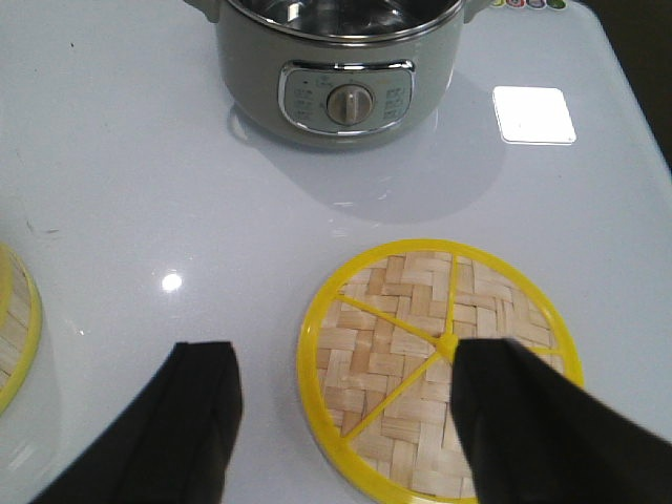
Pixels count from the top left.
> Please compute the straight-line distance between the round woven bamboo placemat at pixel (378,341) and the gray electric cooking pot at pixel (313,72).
approx. 0.228 metres
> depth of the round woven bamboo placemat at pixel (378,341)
approx. 0.395 metres
